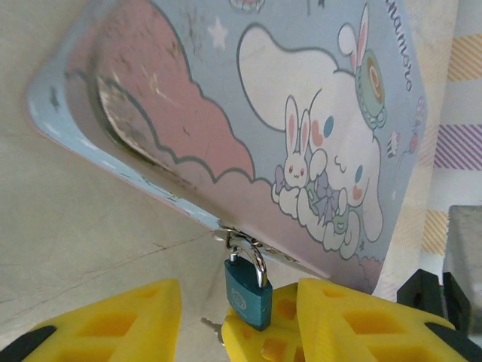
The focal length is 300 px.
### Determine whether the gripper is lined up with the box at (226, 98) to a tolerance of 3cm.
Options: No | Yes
No

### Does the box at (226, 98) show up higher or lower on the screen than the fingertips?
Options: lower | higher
higher

